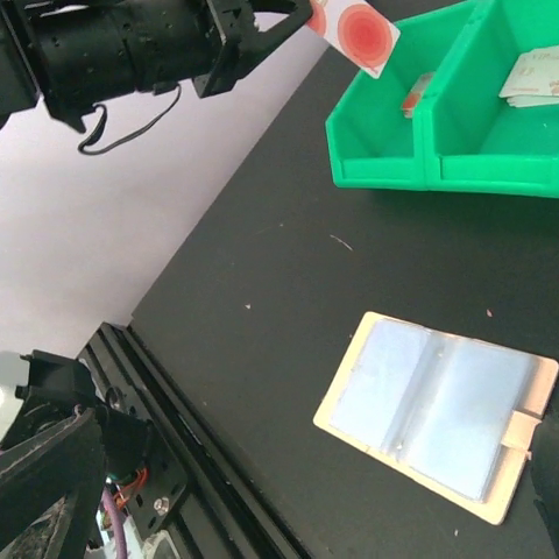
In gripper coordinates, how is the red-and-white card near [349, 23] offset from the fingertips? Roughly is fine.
right: 3 cm, then up: 10 cm, then forward: 36 cm
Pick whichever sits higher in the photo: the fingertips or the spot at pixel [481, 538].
the fingertips
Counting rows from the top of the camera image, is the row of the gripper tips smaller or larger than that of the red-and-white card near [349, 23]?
larger
